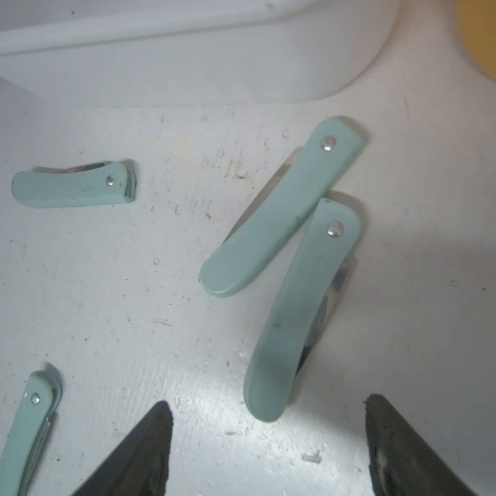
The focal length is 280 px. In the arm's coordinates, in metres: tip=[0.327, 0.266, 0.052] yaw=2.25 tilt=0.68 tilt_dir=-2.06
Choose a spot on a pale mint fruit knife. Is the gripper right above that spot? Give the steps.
Pale mint fruit knife: pixel (299, 184)
Where the gripper would land: (272, 384)
Gap right in the picture ≈ 0.014 m
Gap up in the picture ≈ 0.085 m
Picture right, in the arm's axes = (cos(yaw), sin(yaw)) = (cos(2.25), sin(2.25)) = (-0.628, 0.778)
Picture up, in the arm's axes = (-sin(yaw), cos(yaw)) = (-0.778, -0.628)
Move = gap right × picture right + gap up × picture up = 0.014 × (-0.628, 0.778) + 0.085 × (-0.778, -0.628) = (-0.075, -0.042) m
Target = tip + move = (0.327, 0.266) + (-0.075, -0.042) = (0.252, 0.224) m
Length of the move = √((-0.075)² + (-0.042)²) = 0.086 m
Lined up (within 0.02 m)? 0.086 ≥ 0.02, so no
